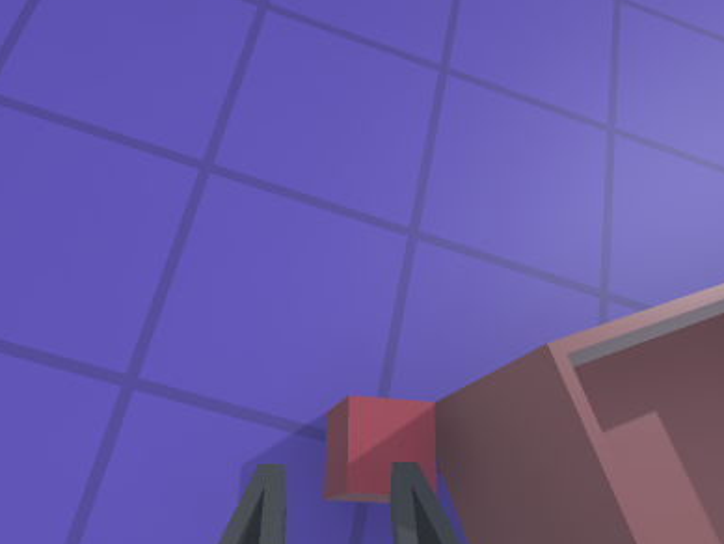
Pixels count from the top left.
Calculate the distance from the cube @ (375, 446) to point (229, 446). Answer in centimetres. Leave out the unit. 3.2
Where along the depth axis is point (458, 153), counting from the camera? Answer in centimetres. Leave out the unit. 20.6
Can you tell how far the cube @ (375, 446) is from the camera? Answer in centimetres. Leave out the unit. 15.2
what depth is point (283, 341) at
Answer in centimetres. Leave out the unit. 17.3
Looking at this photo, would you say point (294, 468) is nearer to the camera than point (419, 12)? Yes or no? yes
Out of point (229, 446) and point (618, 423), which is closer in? point (229, 446)
